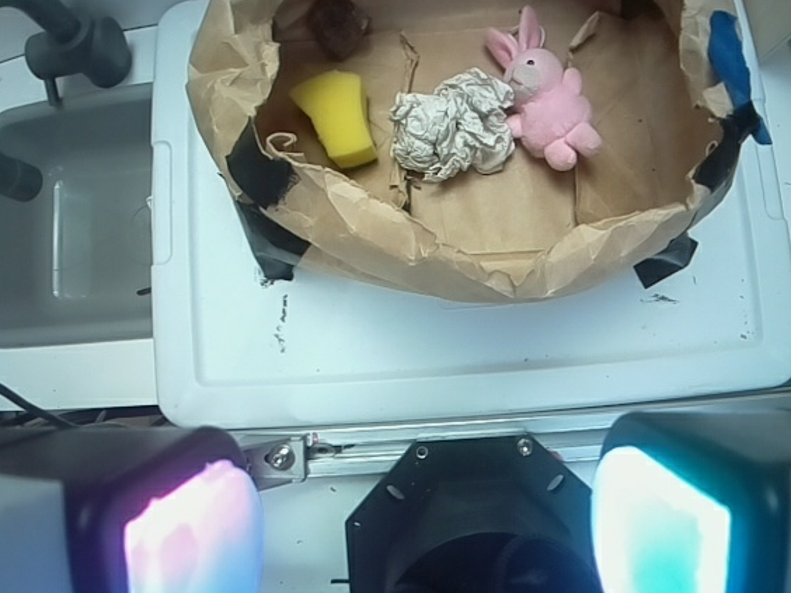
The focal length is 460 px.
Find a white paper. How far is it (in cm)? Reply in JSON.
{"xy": [450, 121], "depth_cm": 25.0}
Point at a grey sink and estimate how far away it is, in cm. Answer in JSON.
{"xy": [62, 217], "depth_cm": 32.9}
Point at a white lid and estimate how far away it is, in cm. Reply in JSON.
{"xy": [476, 356], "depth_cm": 27.8}
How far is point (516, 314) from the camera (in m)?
0.280
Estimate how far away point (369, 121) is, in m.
0.290
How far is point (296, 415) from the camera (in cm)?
27.9
